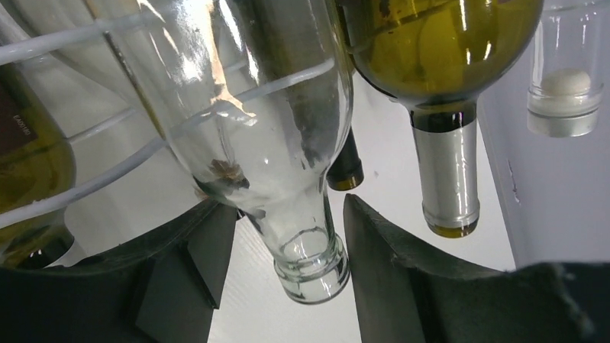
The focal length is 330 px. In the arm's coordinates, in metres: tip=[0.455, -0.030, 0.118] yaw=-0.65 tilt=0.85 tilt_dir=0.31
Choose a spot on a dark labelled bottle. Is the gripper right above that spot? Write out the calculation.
Dark labelled bottle: pixel (16, 152)
Going straight down, the gripper lands at: (287, 200)
Offset right in the image ≈ -0.097 m
Offset up in the image ≈ 0.027 m
Image right, in the arm's axes = (cos(yaw), sin(yaw)) = (cos(-0.65), sin(-0.65)) = (0.796, -0.605)
Image up, in the arm's axes = (-sin(yaw), cos(yaw)) = (0.605, 0.796)
Move = offset right · image right + offset up · image up = -0.097 · (0.796, -0.605) + 0.027 · (0.605, 0.796) = (-0.061, 0.080) m
New position = tip + move = (0.455, -0.030) + (-0.061, 0.080) = (0.394, 0.050) m
Length of the move = √((-0.061)² + 0.080²) = 0.101 m
Lined up (within 0.02 m)? 0.101 ≥ 0.02, so no
